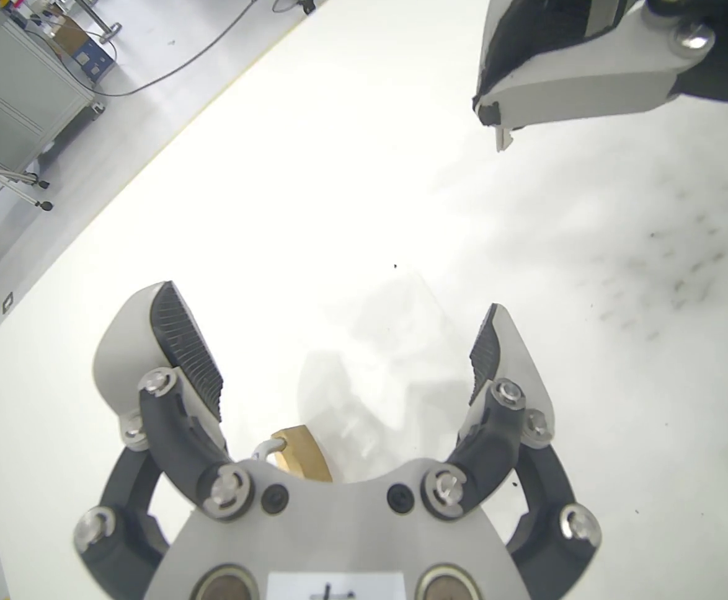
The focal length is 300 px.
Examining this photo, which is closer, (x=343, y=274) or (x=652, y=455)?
(x=652, y=455)

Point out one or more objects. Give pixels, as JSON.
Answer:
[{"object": "key", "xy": [503, 138]}]

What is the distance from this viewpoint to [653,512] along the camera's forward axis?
13.7 cm

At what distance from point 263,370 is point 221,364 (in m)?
0.038

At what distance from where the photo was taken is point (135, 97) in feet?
6.622

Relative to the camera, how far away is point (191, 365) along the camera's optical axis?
8.9 cm

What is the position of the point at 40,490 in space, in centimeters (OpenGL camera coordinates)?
(-29.0, -17.3, -22.6)

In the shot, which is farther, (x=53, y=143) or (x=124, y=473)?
(x=53, y=143)

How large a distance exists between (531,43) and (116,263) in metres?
0.372

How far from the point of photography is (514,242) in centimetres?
19.1

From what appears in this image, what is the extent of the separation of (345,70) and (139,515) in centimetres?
36.1

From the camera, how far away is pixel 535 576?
0.193ft

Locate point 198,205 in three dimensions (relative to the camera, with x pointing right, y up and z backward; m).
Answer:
(-0.164, 0.094, -0.280)

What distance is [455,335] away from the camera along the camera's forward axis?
18.4cm

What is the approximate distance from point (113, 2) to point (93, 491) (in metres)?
5.557

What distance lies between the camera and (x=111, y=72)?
2.311 m

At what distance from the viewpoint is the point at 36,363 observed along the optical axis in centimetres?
27.5

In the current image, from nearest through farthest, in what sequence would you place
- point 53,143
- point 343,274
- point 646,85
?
point 646,85 → point 343,274 → point 53,143
